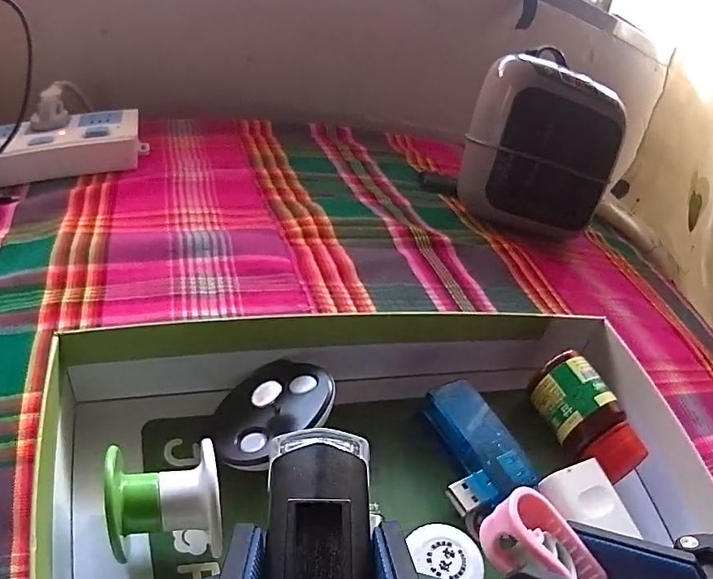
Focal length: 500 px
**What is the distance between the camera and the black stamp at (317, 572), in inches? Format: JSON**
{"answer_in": 3.7}

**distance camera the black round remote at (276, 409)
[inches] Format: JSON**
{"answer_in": 6.1}

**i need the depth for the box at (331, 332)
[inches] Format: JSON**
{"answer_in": 7.1}

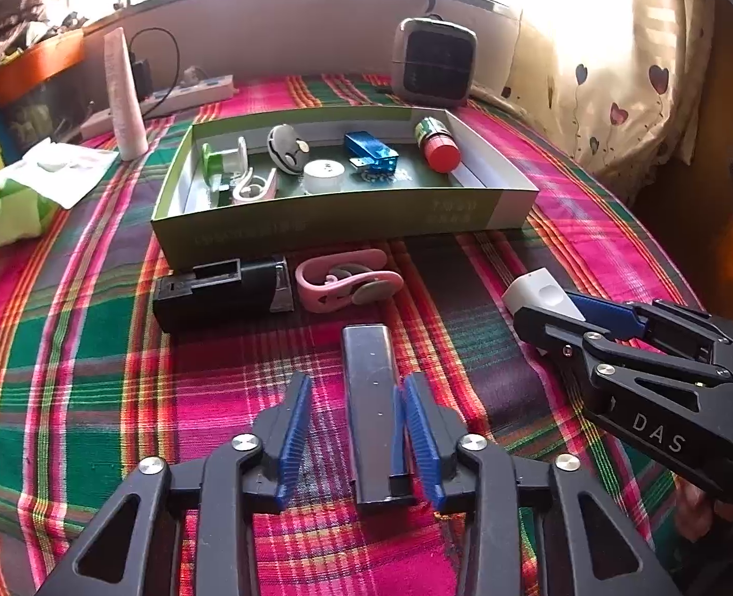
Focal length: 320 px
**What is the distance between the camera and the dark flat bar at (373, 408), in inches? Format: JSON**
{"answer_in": 4.5}

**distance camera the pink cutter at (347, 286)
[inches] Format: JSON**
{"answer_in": 5.6}

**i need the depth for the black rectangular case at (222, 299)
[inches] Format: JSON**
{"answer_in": 5.1}

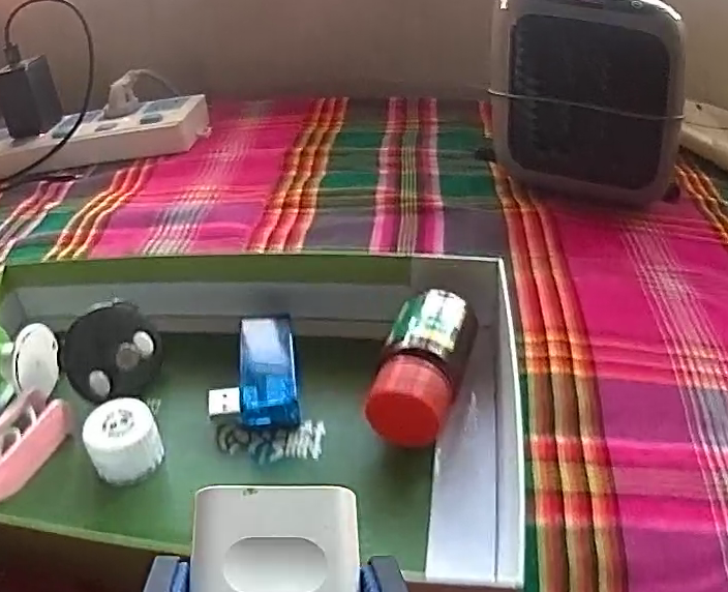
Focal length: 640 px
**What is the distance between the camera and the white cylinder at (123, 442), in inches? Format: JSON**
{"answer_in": 8.1}

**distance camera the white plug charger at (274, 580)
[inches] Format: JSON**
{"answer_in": 4.1}

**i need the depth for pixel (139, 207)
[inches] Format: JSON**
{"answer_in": 15.6}

